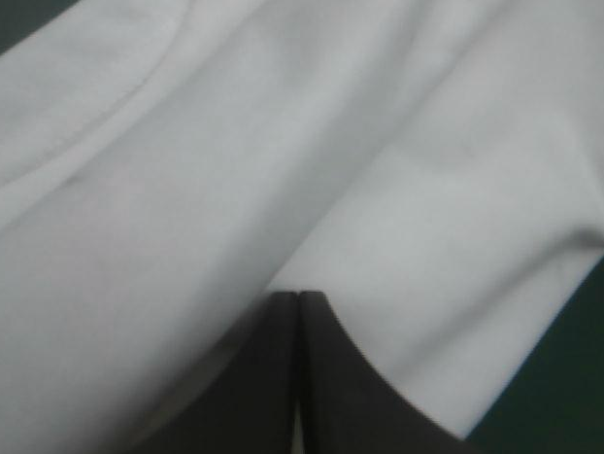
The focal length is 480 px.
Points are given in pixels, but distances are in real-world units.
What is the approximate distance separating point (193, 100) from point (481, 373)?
11.5 cm

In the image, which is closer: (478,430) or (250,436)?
(250,436)

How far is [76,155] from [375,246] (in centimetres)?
8.0

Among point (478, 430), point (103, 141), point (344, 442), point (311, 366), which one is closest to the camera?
point (344, 442)

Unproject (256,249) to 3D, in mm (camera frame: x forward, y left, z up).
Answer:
(120, 11, -6)

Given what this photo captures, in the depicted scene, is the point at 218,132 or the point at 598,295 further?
the point at 598,295

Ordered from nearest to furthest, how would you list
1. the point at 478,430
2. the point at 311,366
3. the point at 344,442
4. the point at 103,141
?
the point at 344,442 → the point at 311,366 → the point at 103,141 → the point at 478,430

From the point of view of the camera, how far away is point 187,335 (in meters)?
0.113

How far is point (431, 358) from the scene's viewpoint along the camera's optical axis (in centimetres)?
14.3

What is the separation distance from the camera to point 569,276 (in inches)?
6.36

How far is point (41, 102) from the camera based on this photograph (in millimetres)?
108

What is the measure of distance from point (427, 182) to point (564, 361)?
0.236ft

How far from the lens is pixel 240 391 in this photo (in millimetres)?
76

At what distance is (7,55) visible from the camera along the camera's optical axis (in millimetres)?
106

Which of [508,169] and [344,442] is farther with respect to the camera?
[508,169]

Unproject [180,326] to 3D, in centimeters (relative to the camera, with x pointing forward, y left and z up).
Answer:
(11.1, 2.8, -2.3)

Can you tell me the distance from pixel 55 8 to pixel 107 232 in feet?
0.179

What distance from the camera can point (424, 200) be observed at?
14.4 cm

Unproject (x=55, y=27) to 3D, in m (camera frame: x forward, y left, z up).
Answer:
(0.109, 0.057, 0.046)

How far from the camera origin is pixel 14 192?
0.343ft

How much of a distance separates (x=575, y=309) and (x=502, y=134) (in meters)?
0.062

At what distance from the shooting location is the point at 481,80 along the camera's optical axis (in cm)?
15.5

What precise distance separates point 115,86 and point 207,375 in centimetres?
7.4
